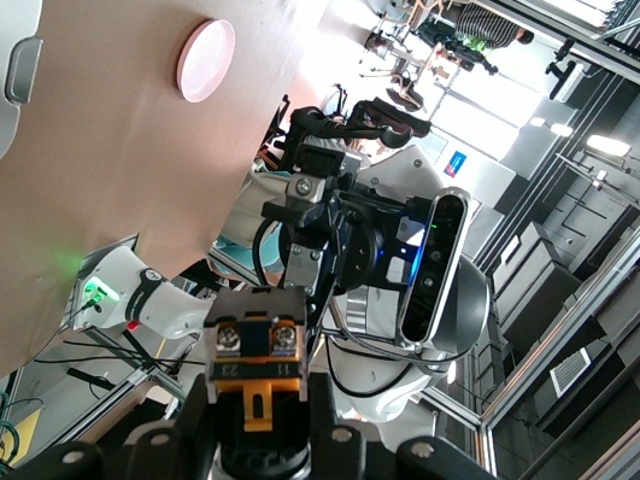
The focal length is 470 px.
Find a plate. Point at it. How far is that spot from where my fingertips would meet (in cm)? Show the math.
Where the fingertips would meet: pixel (264, 399), depth: about 16.4 cm
Plate: pixel (207, 53), depth: about 98.6 cm
Forward = object depth - fingertip depth = 98.6 - 16.4 = 82.2 cm
Right of the fingertips: about -17.1 cm
Down from the fingertips: about -41.9 cm
Total distance = sqrt(forward^2 + right^2 + down^2) = sqrt(82.2^2 + (-17.1)^2 + (-41.9)^2) = 93.8 cm
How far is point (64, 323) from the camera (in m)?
1.078
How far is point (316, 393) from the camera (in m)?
0.143
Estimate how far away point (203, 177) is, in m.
1.354
